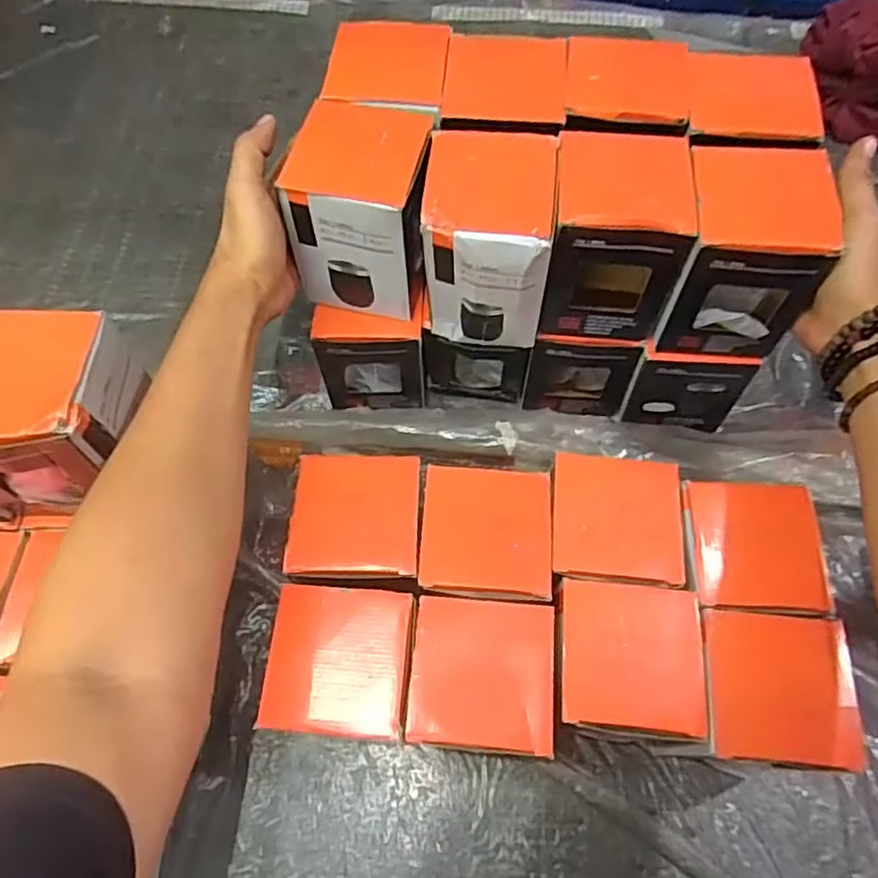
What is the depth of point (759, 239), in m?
0.428
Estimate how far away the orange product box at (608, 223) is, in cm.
48.6
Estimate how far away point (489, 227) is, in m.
0.437
